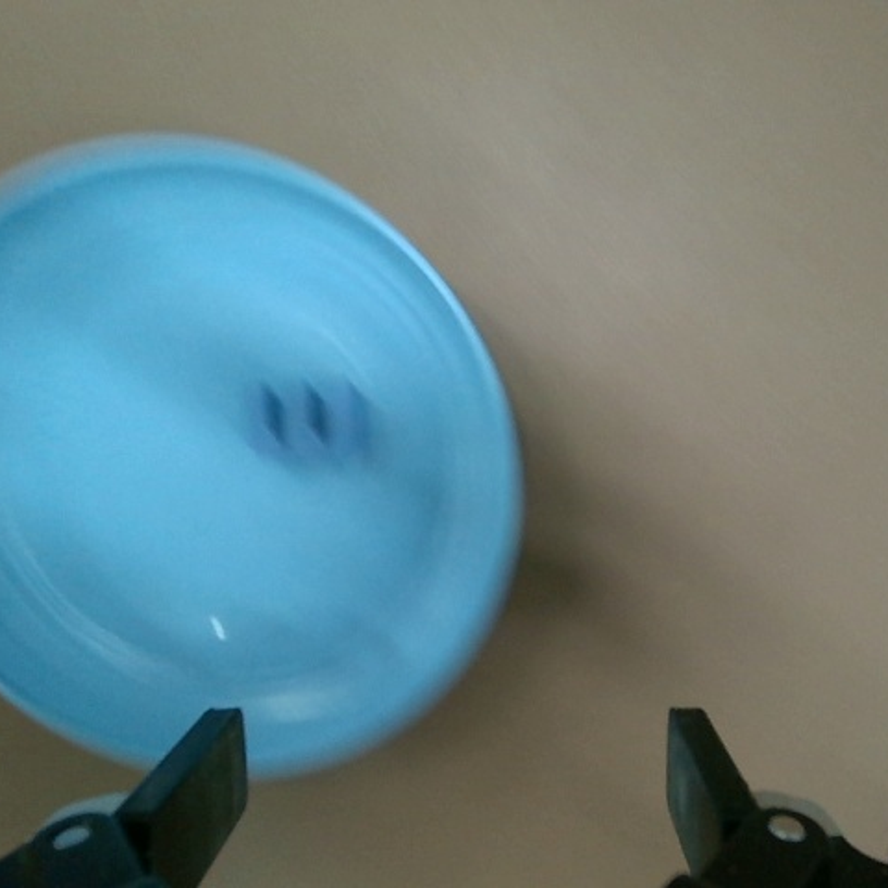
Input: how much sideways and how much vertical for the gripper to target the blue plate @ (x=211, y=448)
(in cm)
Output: left by 8.7 cm, then up by 5.7 cm
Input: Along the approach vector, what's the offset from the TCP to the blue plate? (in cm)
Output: ~7.8 cm
